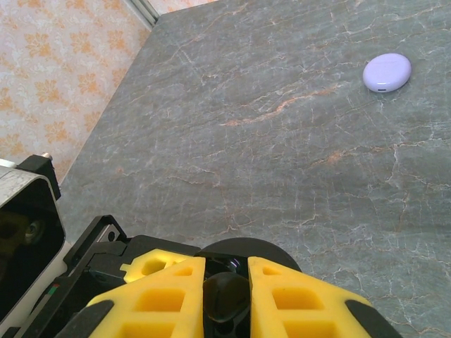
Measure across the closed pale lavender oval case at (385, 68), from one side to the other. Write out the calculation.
Real span ≈ 4.7 cm
Opposite edges: (383, 54), (391, 92)
Span in the image = √((391 - 383)² + (92 - 54)²) = 39 px
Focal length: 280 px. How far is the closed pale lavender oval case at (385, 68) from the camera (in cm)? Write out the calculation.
Distance from the camera = focal length × real span / span in the image = 280 × 4.7 / 39 = 33.7 cm
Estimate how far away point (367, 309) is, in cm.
6.0
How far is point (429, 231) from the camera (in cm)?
24.5
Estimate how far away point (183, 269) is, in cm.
8.1
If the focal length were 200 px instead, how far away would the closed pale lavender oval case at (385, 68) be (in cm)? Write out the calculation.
Distance from the camera = focal length × real span / span in the image = 200 × 4.7 / 39 = 24.1 cm
